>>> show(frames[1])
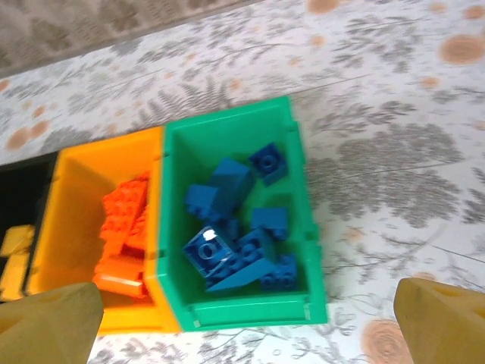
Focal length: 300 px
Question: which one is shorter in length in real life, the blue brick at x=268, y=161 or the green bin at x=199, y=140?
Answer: the blue brick

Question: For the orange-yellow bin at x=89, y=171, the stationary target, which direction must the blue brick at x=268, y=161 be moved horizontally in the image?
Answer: left

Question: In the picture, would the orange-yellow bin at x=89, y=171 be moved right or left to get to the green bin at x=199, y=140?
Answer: right

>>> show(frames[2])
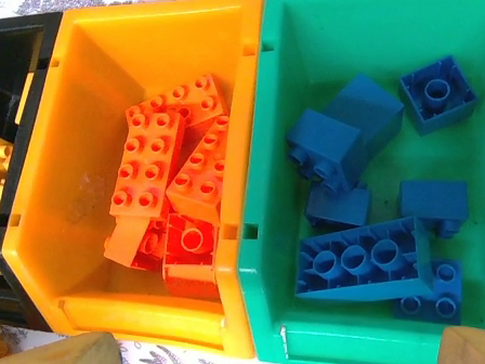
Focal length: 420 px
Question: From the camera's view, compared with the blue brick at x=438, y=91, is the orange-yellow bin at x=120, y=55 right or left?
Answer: left

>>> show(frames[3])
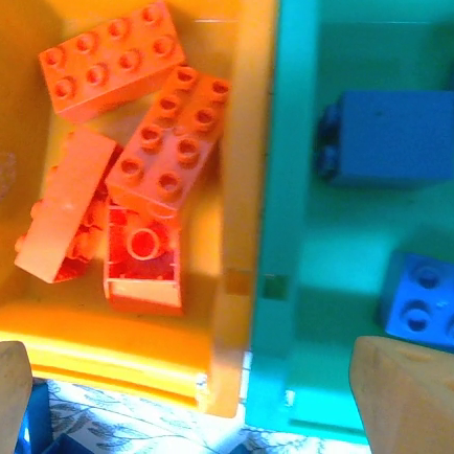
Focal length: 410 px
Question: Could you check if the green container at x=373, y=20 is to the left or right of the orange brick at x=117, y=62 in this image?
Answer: right

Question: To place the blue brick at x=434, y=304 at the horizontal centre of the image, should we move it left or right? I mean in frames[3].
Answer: left

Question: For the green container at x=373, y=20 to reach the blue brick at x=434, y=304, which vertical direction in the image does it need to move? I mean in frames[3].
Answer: down

